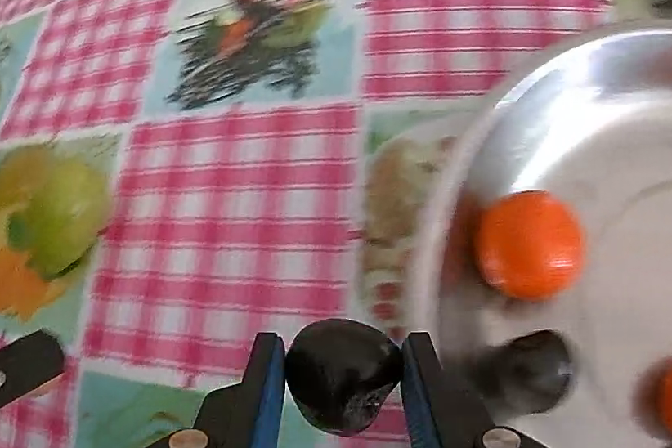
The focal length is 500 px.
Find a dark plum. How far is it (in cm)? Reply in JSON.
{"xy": [342, 383], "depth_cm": 10.9}
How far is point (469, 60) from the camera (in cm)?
21.9
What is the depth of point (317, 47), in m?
0.242
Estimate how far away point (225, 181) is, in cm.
22.4
